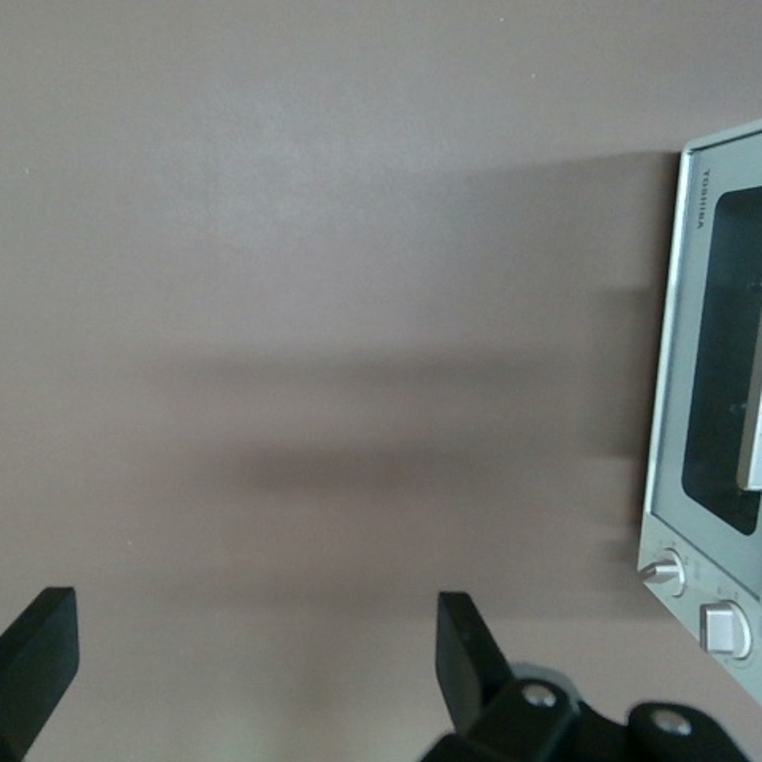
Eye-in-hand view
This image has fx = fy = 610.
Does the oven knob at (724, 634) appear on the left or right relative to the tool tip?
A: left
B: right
B
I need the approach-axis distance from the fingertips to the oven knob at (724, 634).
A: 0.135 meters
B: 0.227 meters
B
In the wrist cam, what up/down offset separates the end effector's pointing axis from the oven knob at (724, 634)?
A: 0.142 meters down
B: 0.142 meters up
A
